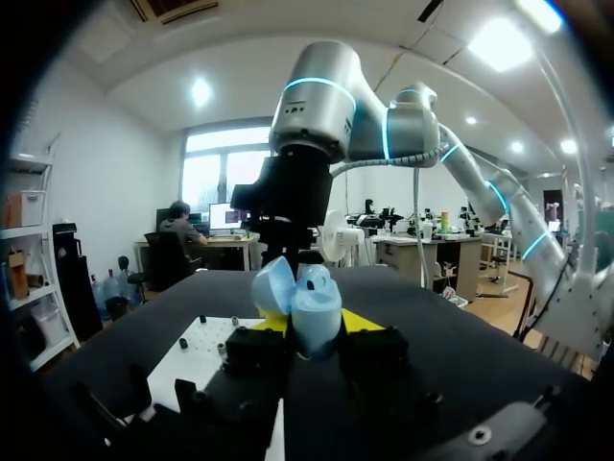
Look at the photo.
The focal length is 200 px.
**Question:** Depth to the case at (309, 299), please.
**Answer:** 9 cm

**Question:** Which sits in front relative to the camera, pixel (227, 197) or pixel (232, 340)?
**Answer:** pixel (232, 340)

**Question:** Is the camera more than 180 cm away from pixel (202, 155)?
**Answer:** yes

**Question:** is pixel (344, 186) behind pixel (228, 248) depth-wise
**Answer:** yes

**Question:** Check which of pixel (308, 301) and pixel (269, 129) is farther from the camera.
**Answer:** pixel (269, 129)

**Question:** Determine the distance from pixel (227, 197) to the case at (309, 299).
**Answer:** 306 cm

**Question:** Measure how far pixel (269, 129) and pixel (232, 340) are from each other.
**Answer:** 323 cm

